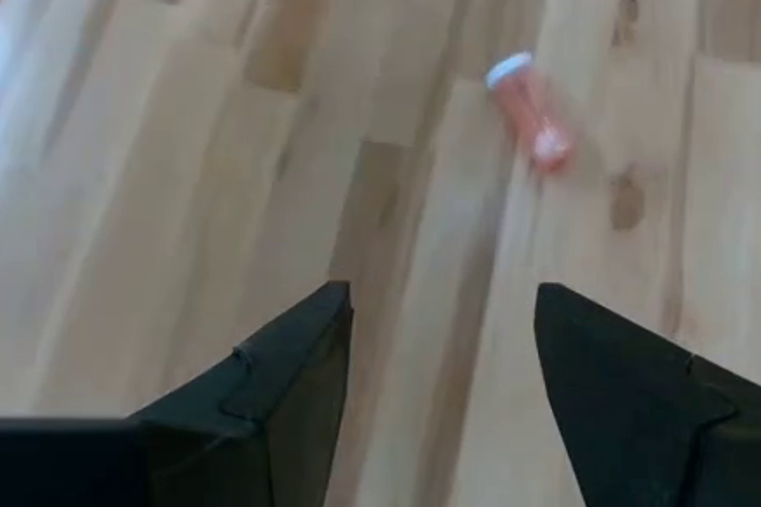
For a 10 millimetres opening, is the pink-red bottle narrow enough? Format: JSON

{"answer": false}

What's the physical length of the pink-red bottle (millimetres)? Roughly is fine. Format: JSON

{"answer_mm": 65}

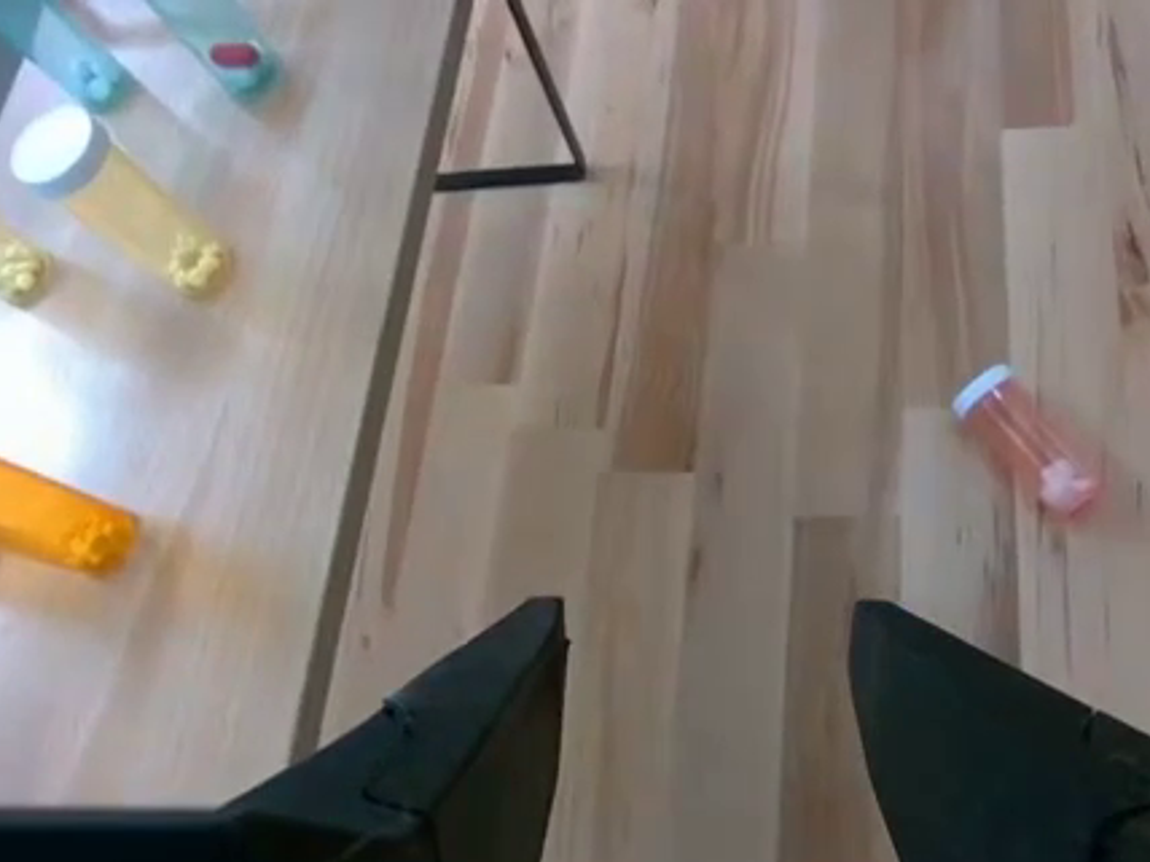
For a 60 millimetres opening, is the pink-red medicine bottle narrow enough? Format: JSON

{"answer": true}

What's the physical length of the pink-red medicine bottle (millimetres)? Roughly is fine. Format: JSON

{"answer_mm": 65}

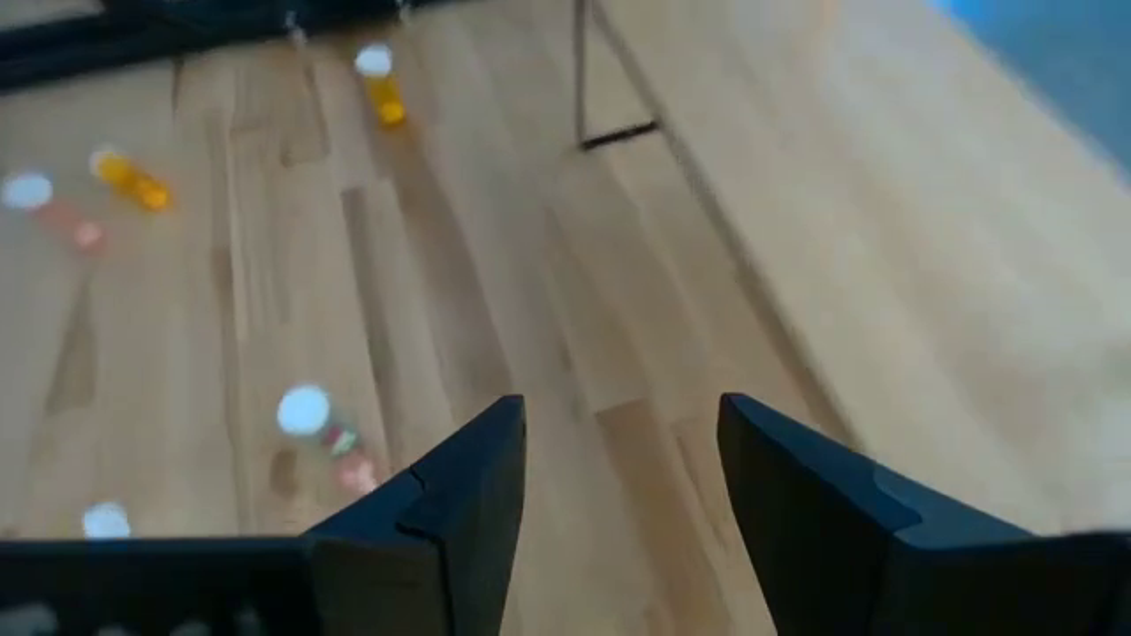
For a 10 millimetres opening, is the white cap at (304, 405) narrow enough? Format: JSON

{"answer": false}

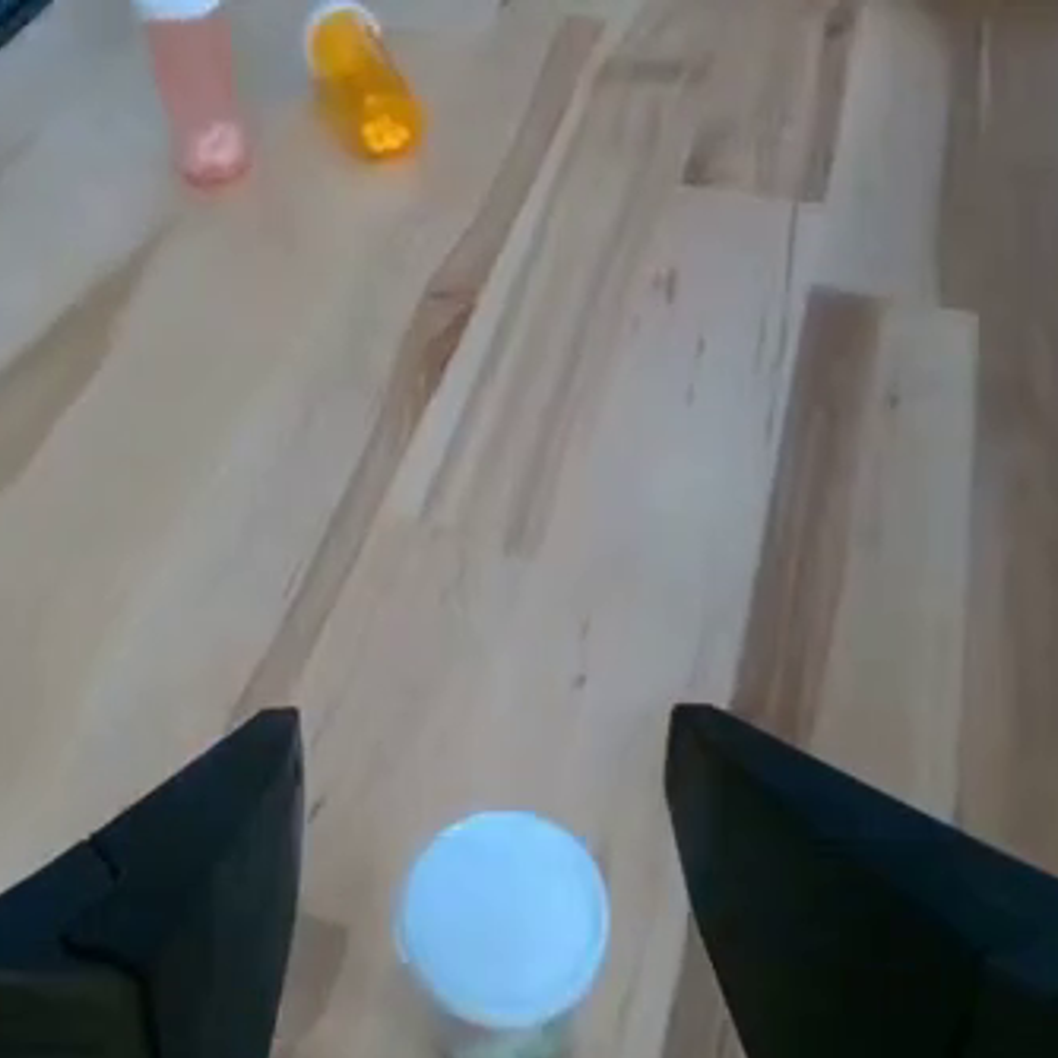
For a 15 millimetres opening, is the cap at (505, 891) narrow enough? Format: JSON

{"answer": false}

